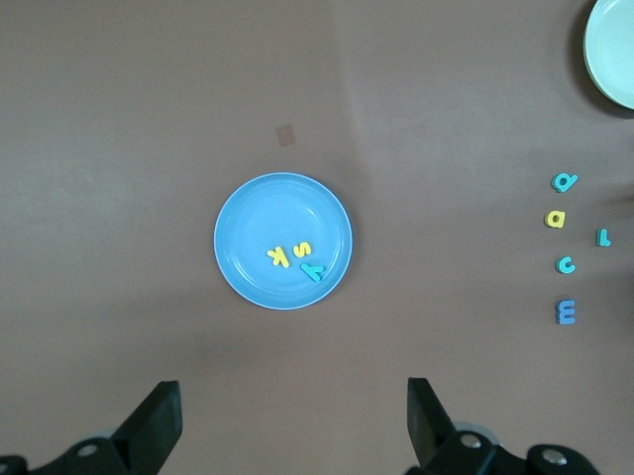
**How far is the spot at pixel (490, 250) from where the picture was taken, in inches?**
22.6 in

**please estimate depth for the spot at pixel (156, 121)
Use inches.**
21.8 in

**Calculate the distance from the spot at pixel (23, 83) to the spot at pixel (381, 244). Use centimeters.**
56.8 cm

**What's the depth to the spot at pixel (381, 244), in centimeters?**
57.3 cm

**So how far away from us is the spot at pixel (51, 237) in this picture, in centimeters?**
56.9 cm

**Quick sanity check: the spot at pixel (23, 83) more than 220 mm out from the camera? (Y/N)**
Y

